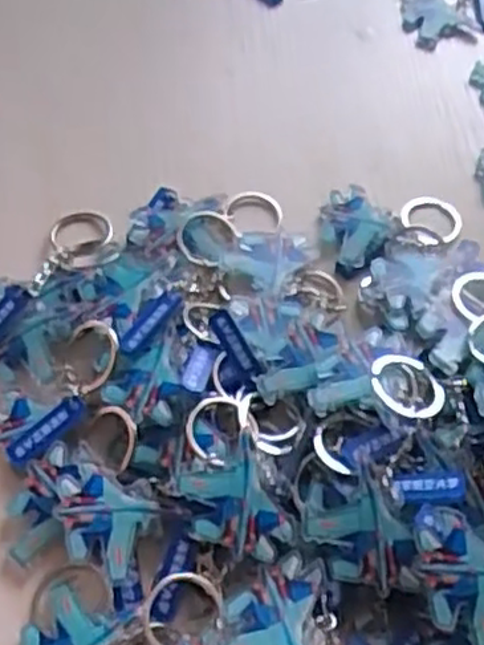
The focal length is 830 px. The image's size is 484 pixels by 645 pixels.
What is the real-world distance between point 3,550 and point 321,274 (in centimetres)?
15.1

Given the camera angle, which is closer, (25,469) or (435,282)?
(25,469)

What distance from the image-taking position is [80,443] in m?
0.285

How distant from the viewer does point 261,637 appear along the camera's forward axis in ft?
0.827

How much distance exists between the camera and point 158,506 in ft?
0.899

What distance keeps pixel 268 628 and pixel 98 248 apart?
15.6 cm

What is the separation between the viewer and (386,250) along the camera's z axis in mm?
329

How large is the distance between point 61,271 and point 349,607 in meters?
0.158

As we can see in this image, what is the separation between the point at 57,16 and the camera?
32.01 inches

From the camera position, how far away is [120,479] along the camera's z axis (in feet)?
0.917

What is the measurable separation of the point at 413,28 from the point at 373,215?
13.1 cm

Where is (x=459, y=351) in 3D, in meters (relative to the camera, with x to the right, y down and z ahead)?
(0.075, 0.010, 0.287)

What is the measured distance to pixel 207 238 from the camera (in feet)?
1.090

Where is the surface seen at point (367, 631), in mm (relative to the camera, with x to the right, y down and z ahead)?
(38, 92, 259)

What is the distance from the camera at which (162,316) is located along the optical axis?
30.2 centimetres

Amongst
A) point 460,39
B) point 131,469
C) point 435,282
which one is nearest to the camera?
point 131,469

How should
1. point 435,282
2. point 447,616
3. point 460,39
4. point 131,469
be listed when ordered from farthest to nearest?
1. point 460,39
2. point 435,282
3. point 131,469
4. point 447,616

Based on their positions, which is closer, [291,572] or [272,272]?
[291,572]

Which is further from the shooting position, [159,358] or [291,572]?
[159,358]

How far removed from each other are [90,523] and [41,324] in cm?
7.6

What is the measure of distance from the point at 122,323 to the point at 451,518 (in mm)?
131

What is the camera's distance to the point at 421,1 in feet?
1.351

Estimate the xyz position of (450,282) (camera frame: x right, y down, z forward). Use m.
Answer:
(0.079, -0.015, 0.310)
